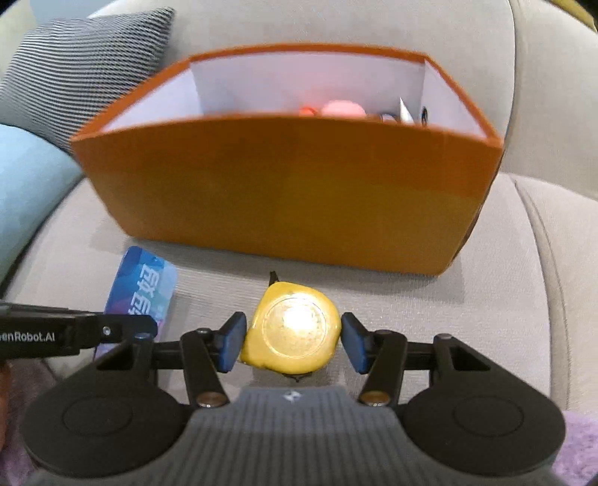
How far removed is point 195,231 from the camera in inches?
8.16

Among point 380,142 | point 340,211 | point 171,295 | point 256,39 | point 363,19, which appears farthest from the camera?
point 256,39

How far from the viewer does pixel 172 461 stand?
0.117 ft

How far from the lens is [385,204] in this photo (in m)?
0.14

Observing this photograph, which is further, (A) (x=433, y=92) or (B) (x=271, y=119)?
(A) (x=433, y=92)

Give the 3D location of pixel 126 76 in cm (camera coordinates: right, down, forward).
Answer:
(-22.8, -23.6, 27.1)

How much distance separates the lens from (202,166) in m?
0.15

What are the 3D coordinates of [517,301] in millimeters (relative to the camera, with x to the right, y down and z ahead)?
(185, 42, 175)

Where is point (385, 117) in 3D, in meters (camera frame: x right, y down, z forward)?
(0.105, -0.154, 0.286)

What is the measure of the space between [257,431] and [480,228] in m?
0.25

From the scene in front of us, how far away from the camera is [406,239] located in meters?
0.16

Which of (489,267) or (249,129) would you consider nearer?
(249,129)

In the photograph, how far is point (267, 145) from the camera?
129 millimetres

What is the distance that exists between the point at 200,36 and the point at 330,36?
0.18 meters

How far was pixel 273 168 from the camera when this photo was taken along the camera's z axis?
0.462ft

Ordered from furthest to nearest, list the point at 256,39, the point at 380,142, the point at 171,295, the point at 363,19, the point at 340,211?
the point at 256,39, the point at 363,19, the point at 171,295, the point at 340,211, the point at 380,142

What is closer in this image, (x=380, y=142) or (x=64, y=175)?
(x=380, y=142)

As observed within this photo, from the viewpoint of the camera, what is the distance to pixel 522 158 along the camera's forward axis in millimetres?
268

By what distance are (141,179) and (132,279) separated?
0.07m

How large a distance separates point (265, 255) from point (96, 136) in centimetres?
15.4

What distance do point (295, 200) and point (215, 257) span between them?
3.90 inches

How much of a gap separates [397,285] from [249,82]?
0.28 metres

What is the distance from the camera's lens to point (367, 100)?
278 millimetres
